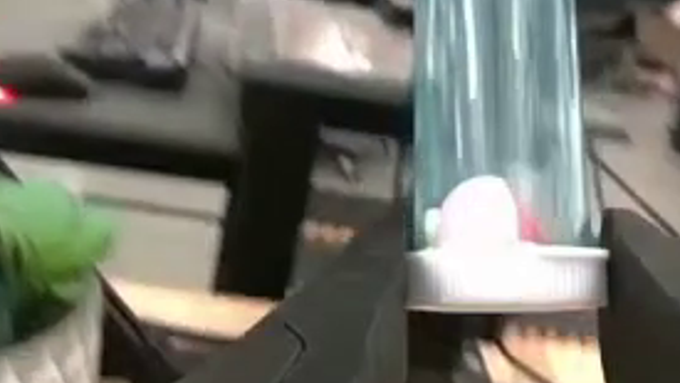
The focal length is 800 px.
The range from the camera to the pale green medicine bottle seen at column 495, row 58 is 10.3 centimeters.
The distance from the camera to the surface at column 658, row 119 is 497.0 centimeters.
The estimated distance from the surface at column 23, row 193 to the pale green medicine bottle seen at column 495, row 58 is 32.7 centimeters.
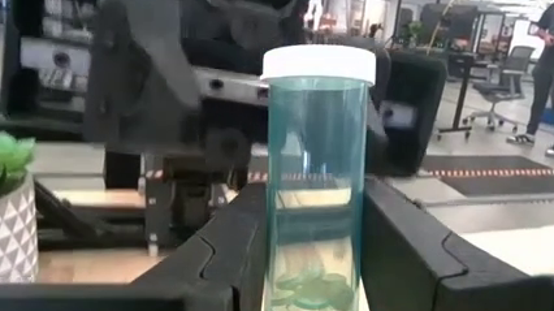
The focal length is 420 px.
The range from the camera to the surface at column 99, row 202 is 64.5 centimeters.
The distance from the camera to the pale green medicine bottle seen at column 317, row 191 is 9.7 centimeters.
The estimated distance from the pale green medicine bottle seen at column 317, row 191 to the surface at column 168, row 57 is 7.7 centimeters.
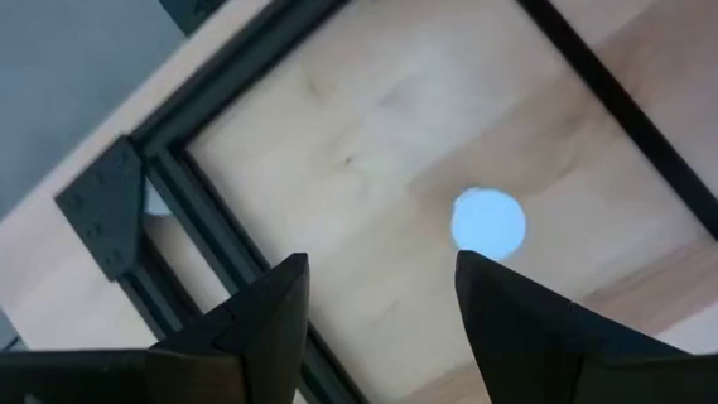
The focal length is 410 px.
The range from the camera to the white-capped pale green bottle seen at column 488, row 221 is 15.4 centimeters.
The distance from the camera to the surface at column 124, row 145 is 21.5 centimeters.
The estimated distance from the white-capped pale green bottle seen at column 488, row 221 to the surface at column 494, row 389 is 7.7 centimeters.
